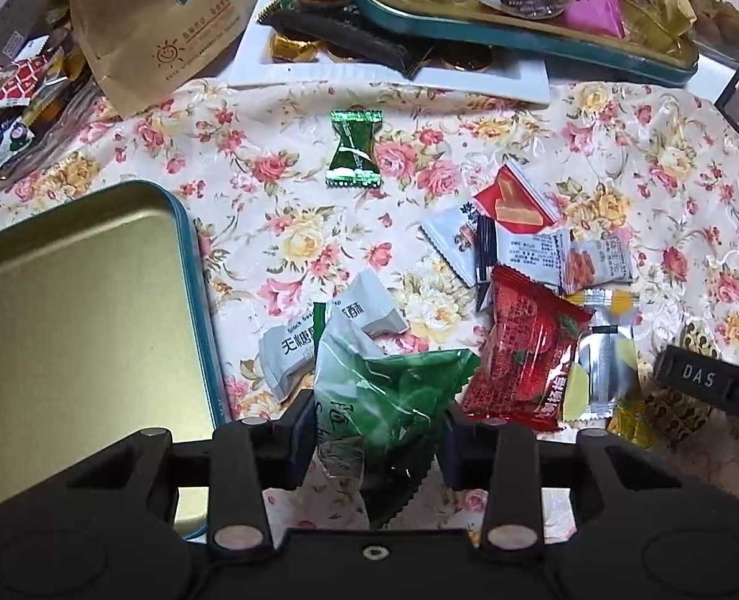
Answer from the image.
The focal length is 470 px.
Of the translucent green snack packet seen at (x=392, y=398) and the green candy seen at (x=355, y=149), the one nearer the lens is the translucent green snack packet.
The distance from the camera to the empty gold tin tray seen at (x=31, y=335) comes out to 249 millimeters.
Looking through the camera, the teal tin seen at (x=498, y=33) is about 267 millimeters away.
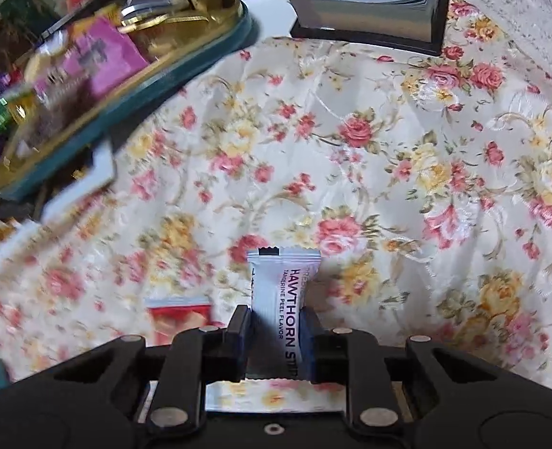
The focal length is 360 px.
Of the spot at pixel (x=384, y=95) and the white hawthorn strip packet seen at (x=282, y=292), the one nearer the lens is the white hawthorn strip packet seen at (x=282, y=292).
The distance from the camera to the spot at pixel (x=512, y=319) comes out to 164 millimeters.
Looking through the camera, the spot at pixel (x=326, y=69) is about 242 millimeters away.
